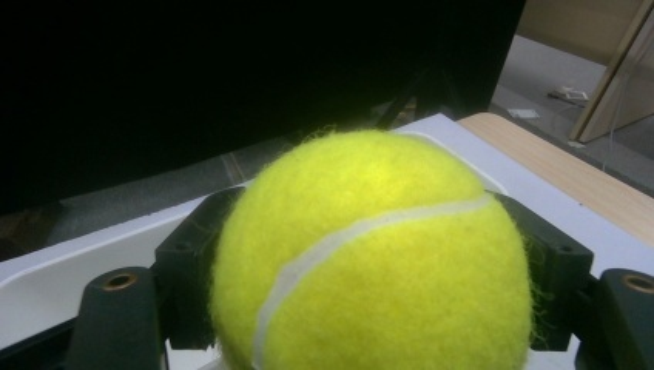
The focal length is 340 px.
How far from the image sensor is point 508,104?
179.6 cm

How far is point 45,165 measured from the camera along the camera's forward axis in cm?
97.1

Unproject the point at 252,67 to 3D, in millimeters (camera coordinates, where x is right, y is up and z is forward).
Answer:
(-234, 372, 1057)

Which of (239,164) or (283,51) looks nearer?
(283,51)

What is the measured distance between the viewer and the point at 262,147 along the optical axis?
1553 mm

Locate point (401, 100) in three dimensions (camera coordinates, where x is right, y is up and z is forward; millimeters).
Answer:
(328, 366, 1461)

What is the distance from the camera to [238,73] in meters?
1.049

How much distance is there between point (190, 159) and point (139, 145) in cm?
17.0

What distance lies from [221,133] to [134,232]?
1.038 metres

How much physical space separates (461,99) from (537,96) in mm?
746

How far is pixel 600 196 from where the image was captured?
1.188 ft

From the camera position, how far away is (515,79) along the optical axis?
6.564 feet

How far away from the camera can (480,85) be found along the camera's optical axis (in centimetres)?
132.8

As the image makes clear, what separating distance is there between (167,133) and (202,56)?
280 millimetres

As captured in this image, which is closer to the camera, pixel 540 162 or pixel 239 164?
pixel 540 162

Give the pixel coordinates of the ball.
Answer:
(370, 255)

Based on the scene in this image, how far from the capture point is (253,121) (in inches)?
47.27

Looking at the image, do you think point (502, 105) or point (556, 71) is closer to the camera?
point (502, 105)
